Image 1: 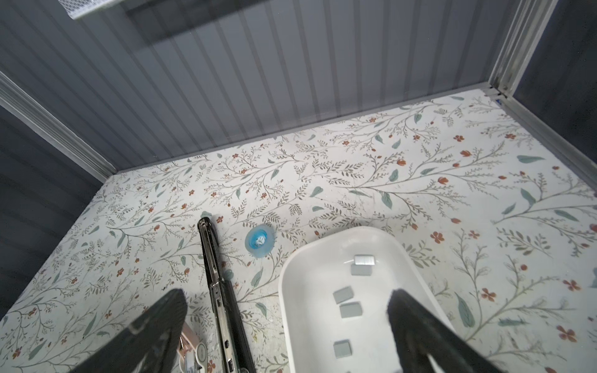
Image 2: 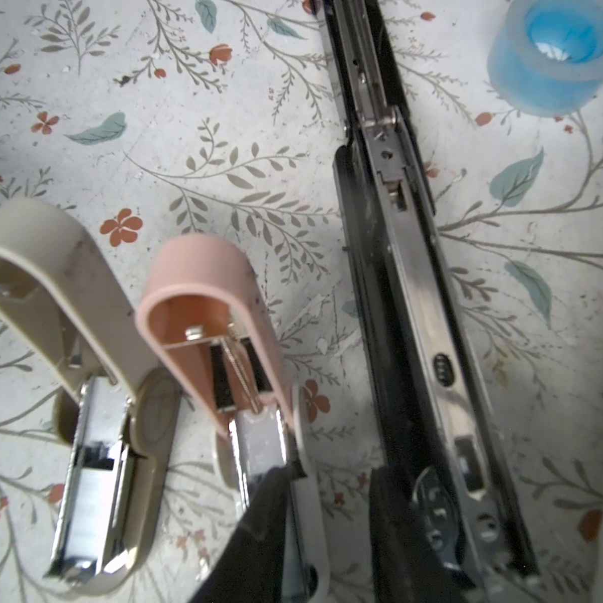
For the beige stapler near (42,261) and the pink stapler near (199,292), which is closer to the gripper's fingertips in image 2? the pink stapler
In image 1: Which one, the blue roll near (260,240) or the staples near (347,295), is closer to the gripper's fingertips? the staples
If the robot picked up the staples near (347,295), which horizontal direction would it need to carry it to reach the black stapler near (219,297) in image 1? left
